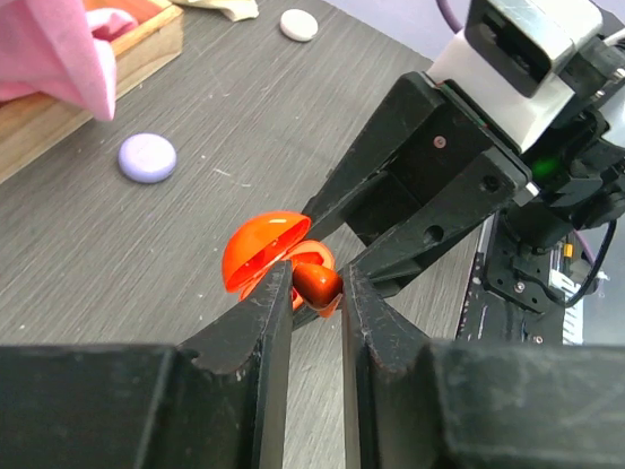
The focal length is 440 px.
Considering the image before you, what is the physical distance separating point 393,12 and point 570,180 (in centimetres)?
48.7

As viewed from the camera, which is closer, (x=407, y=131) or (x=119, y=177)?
(x=407, y=131)

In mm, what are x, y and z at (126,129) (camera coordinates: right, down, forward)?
(-177, -100, 420)

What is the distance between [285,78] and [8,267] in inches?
13.72

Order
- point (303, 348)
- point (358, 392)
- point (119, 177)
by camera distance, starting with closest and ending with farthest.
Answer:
1. point (358, 392)
2. point (303, 348)
3. point (119, 177)

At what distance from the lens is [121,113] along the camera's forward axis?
1.405ft

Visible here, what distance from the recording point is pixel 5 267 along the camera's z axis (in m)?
0.323

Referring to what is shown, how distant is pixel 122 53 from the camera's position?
1.317 feet

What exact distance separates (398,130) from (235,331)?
13.8cm

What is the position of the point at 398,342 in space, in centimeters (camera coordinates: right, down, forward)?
(1.6, 2.0, 8.2)

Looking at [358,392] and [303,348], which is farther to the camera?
[303,348]

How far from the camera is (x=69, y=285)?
33.0 centimetres

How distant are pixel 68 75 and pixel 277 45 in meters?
0.322

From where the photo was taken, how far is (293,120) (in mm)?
493

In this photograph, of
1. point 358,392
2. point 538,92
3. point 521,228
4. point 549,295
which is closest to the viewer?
point 358,392

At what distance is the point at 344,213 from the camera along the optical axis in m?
0.225

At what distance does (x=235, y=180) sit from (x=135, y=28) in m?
0.173

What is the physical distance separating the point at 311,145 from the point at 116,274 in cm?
23.9

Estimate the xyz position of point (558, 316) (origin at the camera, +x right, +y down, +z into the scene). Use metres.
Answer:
(0.251, 0.084, 0.447)

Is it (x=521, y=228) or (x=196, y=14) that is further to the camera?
(x=196, y=14)

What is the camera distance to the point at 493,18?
6.32 inches

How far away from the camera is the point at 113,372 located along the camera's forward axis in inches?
1.33

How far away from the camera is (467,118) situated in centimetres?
19.2
